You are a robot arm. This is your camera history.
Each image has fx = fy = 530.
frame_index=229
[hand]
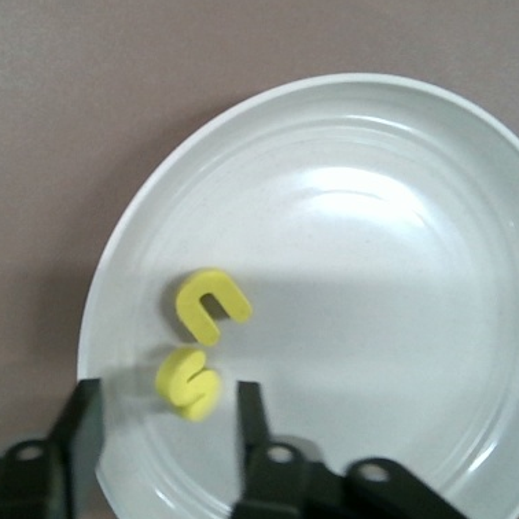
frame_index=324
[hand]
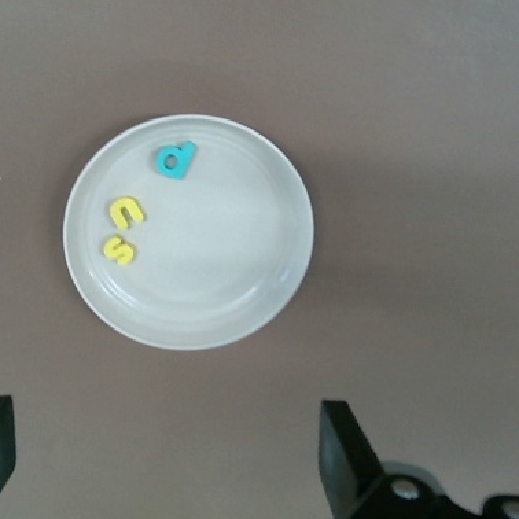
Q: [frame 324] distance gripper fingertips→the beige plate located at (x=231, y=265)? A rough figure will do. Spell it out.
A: twenty-nine centimetres
